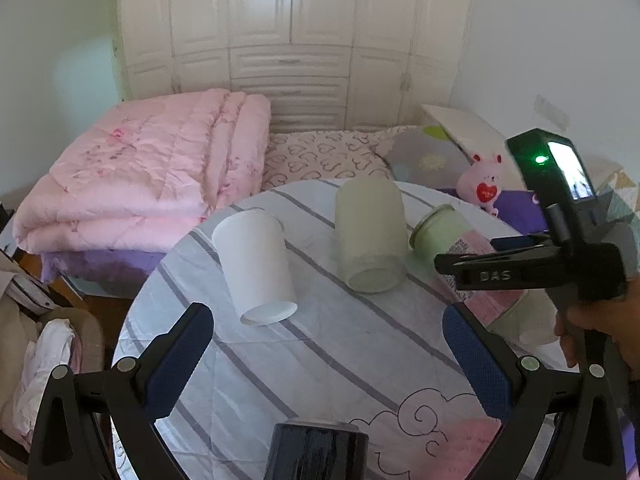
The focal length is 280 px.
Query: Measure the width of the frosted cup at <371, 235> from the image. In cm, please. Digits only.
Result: 7.0
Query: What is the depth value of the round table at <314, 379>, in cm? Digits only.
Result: 20.4
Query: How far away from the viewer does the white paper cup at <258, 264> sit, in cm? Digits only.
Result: 21.9
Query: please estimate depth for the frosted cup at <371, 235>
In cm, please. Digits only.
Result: 24.8
